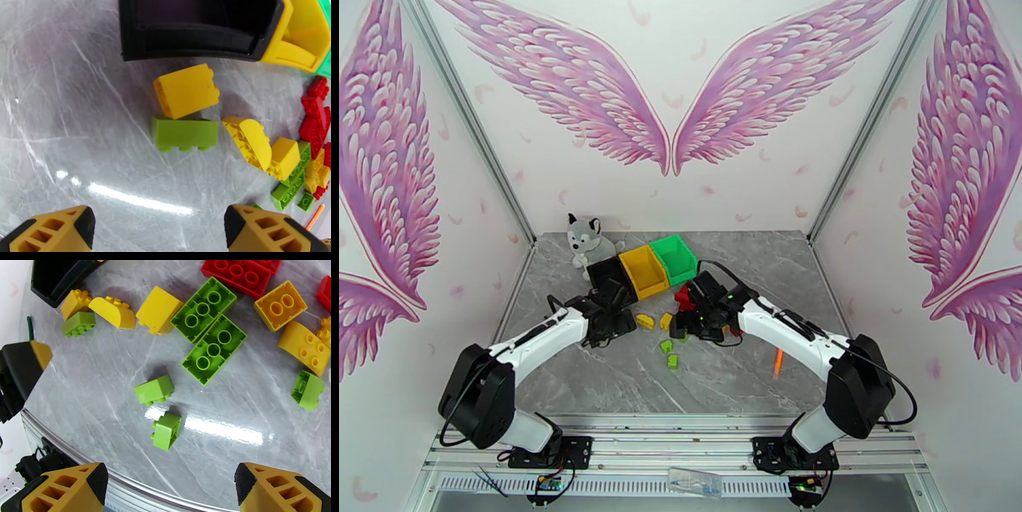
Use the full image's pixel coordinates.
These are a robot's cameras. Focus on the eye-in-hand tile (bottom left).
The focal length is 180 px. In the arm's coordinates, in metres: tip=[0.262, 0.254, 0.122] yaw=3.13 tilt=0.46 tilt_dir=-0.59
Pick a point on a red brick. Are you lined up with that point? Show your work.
Red brick: pixel (238, 275)
Where the gripper would land: (211, 409)
Gap right in the picture: about 0.029 m
Gap up in the picture: about 0.139 m
Picture right, in the arm's axes = (cos(yaw), sin(yaw)) = (cos(3.13), sin(3.13)) = (-1.000, 0.012)
Picture up, in the arm's axes = (-sin(yaw), cos(yaw)) = (-0.012, -1.000)
Move = gap right * picture right + gap up * picture up = 0.029 * (-1.000, 0.012) + 0.139 * (-0.012, -1.000) = (-0.031, -0.139) m
New position = tip + move = (0.262, 0.254) + (-0.031, -0.139) = (0.231, 0.115) m
Distance to move = sqrt((-0.031)^2 + (-0.139)^2) = 0.142 m
Lined up (within 0.02 m)? 0.142 >= 0.02, so no
